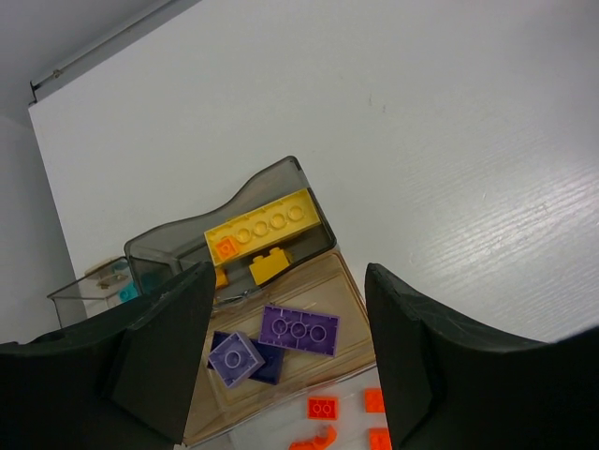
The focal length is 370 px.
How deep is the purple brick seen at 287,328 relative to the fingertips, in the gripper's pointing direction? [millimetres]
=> 43 mm more.
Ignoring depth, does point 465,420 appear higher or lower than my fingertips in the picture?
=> Point 465,420 is lower in the picture.
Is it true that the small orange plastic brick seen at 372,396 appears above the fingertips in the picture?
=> No.
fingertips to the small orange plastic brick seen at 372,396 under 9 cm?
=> No
